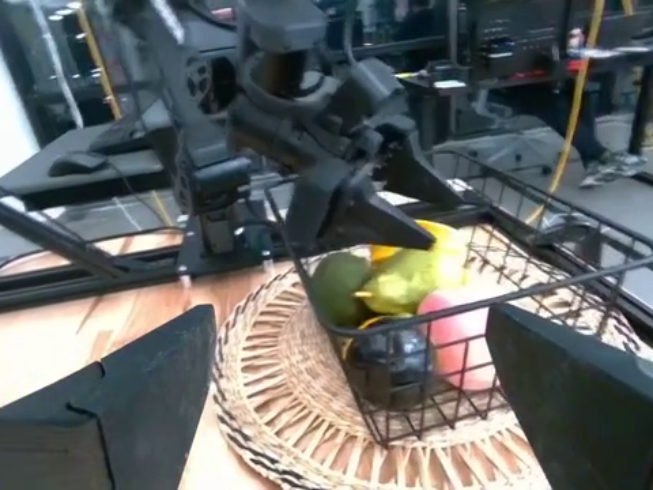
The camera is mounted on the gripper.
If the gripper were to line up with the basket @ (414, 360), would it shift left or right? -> right
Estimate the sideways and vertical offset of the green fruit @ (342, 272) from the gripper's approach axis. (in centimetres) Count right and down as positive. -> [1.2, 11.1]
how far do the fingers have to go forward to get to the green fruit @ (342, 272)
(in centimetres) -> 27.4
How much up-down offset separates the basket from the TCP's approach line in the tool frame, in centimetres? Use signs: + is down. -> 11.8
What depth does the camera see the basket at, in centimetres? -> 29.2
